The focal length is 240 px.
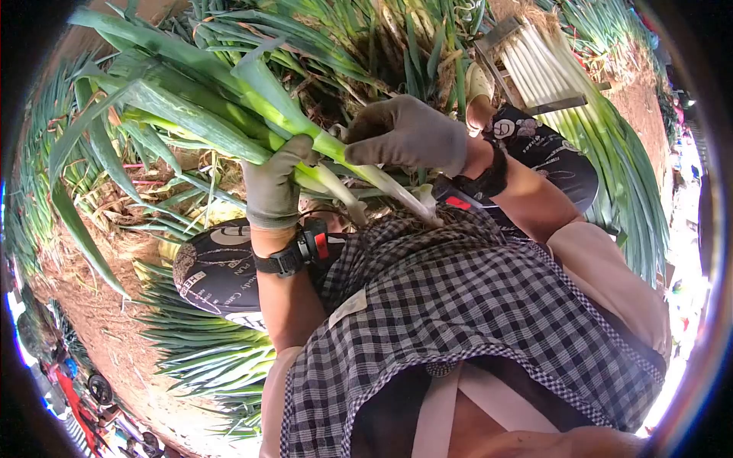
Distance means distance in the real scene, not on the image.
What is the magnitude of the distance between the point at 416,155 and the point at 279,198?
14.7 cm

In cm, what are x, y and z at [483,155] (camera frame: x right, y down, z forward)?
(12.7, -7.5, 20.8)

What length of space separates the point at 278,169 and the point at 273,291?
161mm

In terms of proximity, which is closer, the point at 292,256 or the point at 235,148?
the point at 235,148

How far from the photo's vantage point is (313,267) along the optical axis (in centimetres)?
32.8

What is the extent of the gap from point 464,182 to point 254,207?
0.793ft

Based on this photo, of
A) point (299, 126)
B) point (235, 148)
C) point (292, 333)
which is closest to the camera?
point (235, 148)

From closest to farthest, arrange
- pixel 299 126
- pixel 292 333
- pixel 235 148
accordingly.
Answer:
pixel 235 148 < pixel 299 126 < pixel 292 333

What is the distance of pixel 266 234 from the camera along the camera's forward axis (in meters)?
0.260

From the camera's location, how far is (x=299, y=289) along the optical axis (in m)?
0.304

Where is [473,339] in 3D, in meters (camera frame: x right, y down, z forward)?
(0.078, 0.076, 0.134)

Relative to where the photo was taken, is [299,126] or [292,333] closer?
[299,126]

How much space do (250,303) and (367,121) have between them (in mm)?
296

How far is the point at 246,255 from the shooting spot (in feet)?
1.032

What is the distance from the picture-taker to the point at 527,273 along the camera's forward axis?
0.556 feet

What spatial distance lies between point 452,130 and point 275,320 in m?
0.322

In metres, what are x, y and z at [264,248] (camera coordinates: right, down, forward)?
(-0.115, 0.024, 0.266)

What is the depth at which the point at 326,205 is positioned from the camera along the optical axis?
655mm

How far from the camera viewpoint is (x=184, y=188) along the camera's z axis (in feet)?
2.171

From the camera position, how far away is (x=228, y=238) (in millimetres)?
311

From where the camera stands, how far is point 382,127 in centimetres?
22.9

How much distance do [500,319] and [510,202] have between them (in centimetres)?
16.0
